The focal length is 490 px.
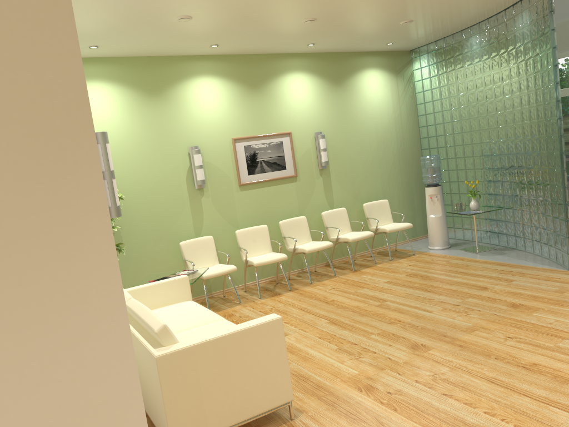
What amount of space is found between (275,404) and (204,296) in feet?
12.3

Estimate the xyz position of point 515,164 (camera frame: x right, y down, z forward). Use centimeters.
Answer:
(326, -68, 694)

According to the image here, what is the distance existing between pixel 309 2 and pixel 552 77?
2.95 m

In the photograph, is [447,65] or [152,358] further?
[447,65]

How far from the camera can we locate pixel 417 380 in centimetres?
372

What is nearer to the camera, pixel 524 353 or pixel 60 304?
pixel 60 304

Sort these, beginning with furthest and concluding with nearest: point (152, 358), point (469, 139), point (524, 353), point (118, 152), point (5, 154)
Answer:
point (469, 139) → point (118, 152) → point (524, 353) → point (152, 358) → point (5, 154)

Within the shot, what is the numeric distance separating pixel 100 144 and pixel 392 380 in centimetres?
269

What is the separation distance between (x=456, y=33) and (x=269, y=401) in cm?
663

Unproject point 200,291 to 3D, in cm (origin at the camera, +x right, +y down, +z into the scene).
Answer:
(-118, 109, 690)

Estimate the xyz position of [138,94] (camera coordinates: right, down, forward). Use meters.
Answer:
(-1.90, -1.54, 6.41)

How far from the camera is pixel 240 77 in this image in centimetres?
711

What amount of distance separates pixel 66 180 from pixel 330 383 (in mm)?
2571

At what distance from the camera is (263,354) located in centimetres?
326

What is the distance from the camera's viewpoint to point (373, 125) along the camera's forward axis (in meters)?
8.34

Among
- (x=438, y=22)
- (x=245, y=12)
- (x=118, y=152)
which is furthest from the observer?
(x=438, y=22)

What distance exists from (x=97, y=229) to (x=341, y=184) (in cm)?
602

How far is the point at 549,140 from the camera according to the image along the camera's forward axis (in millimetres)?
6002

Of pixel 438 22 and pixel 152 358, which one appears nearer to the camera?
pixel 152 358

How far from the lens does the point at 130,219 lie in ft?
21.0

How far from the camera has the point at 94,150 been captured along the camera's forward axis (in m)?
2.31

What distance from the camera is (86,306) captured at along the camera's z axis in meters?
2.31

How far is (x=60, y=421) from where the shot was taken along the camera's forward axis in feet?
7.46
